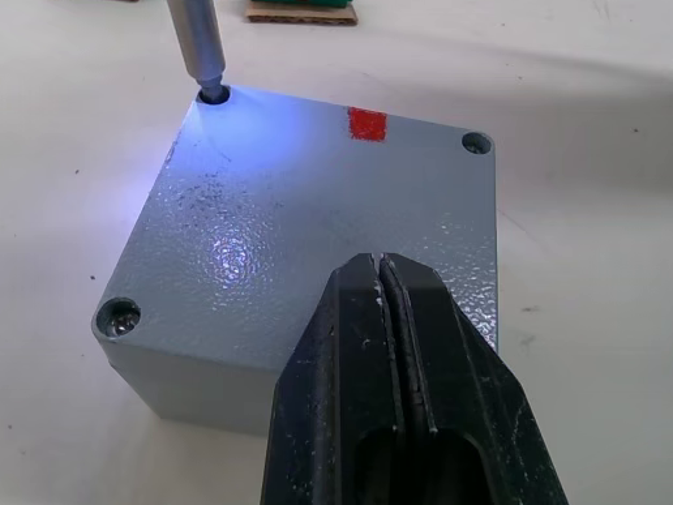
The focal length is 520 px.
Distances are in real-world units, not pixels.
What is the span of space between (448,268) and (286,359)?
1.49 inches

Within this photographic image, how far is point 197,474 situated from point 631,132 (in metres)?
0.214

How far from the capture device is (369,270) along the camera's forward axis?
0.088m

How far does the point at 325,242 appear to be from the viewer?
105 millimetres

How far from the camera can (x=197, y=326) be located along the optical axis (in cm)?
9.3

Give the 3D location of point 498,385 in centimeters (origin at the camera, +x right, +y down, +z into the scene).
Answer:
(2.0, 1.7, 6.6)

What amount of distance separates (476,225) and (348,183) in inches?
1.16

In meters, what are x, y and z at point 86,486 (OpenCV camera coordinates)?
(-0.061, 0.057, 0.125)

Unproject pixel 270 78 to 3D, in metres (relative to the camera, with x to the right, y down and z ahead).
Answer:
(-0.027, -0.071, 0.206)

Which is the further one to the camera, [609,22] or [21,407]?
[609,22]

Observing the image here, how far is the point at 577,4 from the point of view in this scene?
0.267m

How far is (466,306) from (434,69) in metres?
0.153

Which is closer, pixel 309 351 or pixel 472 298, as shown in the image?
pixel 309 351

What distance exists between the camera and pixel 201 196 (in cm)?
10.6

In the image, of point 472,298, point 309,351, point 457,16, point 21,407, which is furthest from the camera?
point 457,16

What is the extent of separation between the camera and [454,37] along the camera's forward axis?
0.237 meters

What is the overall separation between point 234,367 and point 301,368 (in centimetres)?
2.7

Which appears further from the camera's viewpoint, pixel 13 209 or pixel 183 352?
pixel 13 209

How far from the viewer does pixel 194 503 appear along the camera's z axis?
12.6 cm

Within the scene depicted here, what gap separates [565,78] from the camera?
0.761 ft

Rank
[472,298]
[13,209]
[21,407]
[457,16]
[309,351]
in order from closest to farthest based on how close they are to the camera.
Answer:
[309,351] < [472,298] < [21,407] < [13,209] < [457,16]

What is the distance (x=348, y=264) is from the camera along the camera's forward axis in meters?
0.091

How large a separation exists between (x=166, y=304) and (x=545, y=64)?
0.215 m
